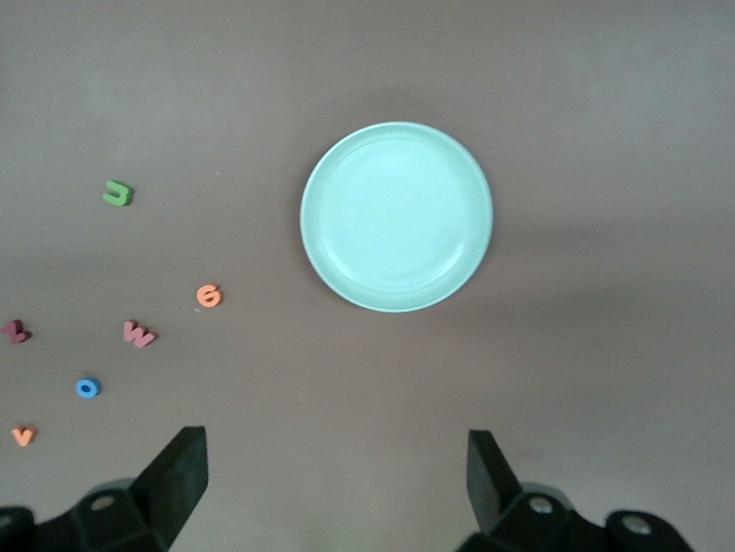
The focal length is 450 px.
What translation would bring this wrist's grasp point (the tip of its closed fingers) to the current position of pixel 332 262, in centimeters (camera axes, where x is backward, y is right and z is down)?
(-32.5, -3.1, -7.6)

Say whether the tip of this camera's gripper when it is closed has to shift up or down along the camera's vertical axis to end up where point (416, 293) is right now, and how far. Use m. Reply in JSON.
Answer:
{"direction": "up", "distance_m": 0.042}

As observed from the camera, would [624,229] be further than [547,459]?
No

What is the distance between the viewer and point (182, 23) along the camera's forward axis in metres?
0.43

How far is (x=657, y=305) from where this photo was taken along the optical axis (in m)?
0.51

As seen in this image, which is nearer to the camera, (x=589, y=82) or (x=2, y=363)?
(x=589, y=82)

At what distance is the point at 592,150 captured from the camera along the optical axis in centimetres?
46.6

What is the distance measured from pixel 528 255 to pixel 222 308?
1.166ft

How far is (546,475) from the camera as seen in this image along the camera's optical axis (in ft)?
1.89

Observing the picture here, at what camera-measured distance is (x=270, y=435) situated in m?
0.56

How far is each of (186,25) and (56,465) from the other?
0.56 meters

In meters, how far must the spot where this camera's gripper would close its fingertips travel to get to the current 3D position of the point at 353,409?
0.40

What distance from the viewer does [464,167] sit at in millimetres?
454

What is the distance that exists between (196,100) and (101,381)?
0.36m

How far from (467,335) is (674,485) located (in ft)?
1.17

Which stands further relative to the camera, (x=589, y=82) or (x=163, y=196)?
(x=163, y=196)

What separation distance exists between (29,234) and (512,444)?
0.62 m

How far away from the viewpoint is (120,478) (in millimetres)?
580

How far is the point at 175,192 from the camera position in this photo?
18.91 inches

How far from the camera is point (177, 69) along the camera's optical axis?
1.466 feet

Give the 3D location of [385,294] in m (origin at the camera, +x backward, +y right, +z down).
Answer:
(-0.498, 0.017, 0.019)

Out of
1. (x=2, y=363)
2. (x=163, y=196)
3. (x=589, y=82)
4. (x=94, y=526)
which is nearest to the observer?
(x=94, y=526)

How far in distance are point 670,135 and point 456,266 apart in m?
0.26

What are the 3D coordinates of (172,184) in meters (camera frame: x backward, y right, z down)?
(-0.478, -0.213, -0.101)

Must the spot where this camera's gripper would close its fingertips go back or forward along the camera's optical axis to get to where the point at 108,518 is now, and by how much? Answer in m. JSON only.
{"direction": "back", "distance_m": 0.064}

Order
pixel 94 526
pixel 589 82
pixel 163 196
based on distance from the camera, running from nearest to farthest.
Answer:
pixel 94 526 < pixel 589 82 < pixel 163 196

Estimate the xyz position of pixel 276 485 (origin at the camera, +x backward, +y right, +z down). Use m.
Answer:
(-0.583, -0.124, 0.274)
